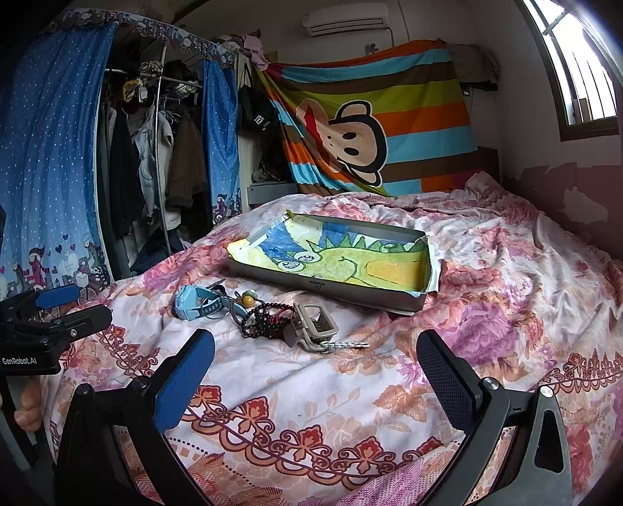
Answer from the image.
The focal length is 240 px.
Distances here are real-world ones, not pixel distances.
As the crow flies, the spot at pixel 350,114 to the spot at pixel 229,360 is 1779 millimeters.
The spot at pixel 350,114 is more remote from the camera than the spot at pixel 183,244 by 206 millimeters.
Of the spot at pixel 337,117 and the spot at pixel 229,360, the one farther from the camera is the spot at pixel 337,117.
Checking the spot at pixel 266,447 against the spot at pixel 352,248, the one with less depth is the spot at pixel 266,447.
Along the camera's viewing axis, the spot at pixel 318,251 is 500 millimeters out.
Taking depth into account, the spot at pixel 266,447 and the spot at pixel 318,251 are 402 millimeters apart.
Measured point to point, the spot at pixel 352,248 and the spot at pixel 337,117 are 1458 millimeters apart.
